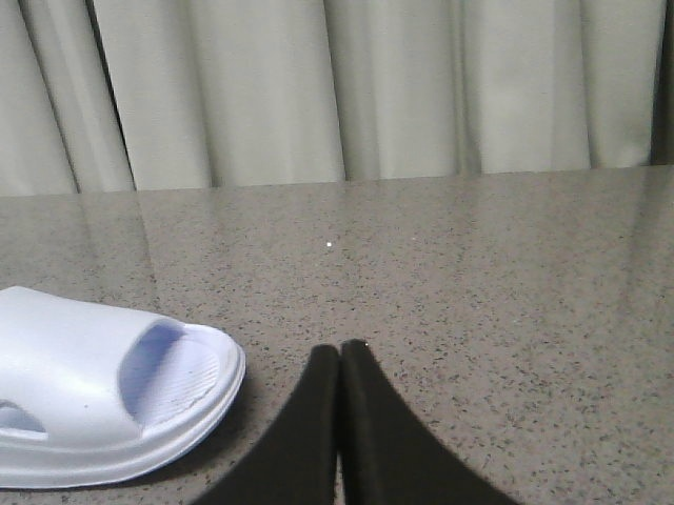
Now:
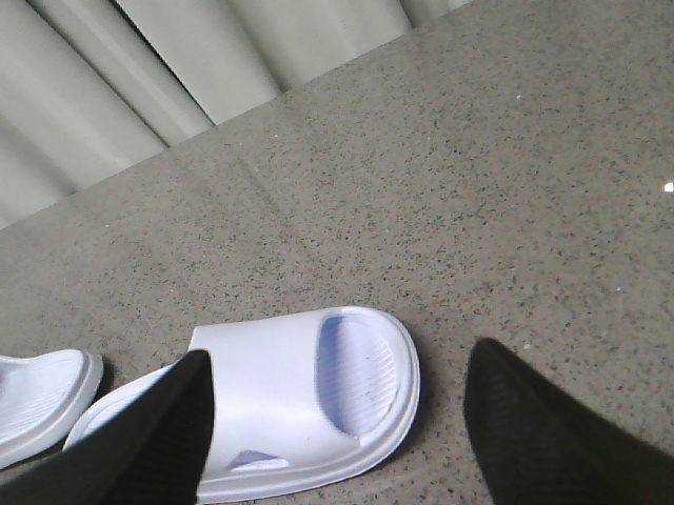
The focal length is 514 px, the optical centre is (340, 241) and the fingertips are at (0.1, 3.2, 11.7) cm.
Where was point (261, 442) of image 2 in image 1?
[28, 396]
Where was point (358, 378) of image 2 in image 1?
[171, 388]
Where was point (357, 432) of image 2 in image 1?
[145, 422]
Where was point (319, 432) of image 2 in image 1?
[102, 403]
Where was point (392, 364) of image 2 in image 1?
[214, 375]
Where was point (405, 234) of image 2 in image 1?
[277, 300]
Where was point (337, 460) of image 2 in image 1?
[107, 448]
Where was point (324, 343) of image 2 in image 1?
[149, 349]
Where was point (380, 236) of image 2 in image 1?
[253, 297]
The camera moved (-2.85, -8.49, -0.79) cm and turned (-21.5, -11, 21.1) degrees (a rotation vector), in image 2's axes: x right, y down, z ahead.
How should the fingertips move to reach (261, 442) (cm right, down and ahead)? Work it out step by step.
Match in image 1: (28, 396)
Lens distortion: small
Corrected for the turn = (28, 396) rotated by (21.5, 11, -21.1) degrees = (196, 268)
Parallax in y = 268 - 442 = -174 px
Pixels from centre = 268 - 241 = 27 px
Depth = (focal length * move down - pixels from centre * move ahead) / parallax = (514 * (-8.49) - 27 * (-0.79)) / (-174) = (-4363.86 - (-21.33)) / (-174) = -4342.53 / (-174) = 25.0 cm
Right of the camera = (x - centre x) * depth / focal length = (261 - 340) * 25.0 / 514 = -3.8 cm
Down from the camera = (y - centre y) * depth / focal length = (442 - 241) * 25.0 / 514 = 9.8 cm
From the fingertips = (right, down, depth) - fingertips = (-3.8, 9.8, 25.0) - (0.1, 3.2, 11.7) = (-3.9, 6.6, 13.3) cm
Would the fingertips close on that exact spot? no
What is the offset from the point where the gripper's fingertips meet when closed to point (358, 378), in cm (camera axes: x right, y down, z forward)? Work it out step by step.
Match in image 1: (171, 388)
Lens distortion: small
Corrected for the turn = (171, 388) rotated by (21.5, 11, -21.1) degrees = (304, 222)
Parallax in y = 222 - 378 = -156 px
Pixels from centre = 222 - 241 = -19 px
Depth = (focal length * move down - pixels from centre * move ahead) / parallax = (514 * (-8.49) - (-19) * (-0.79)) / (-156) = (-4363.86 - 15.01) / (-156) = -4378.87 / (-156) = 28.1 cm
Right of the camera = (x - centre x) * depth / focal length = (358 - 340) * 28.1 / 514 = 1.0 cm
Down from the camera = (y - centre y) * depth / focal length = (378 - 241) * 28.1 / 514 = 7.5 cm
From the fingertips = (right, down, depth) - fingertips = (1.0, 7.5, 28.1) - (0.1, 3.2, 11.7) = (0.9, 4.3, 16.4) cm
Would the fingertips close on that exact spot? no
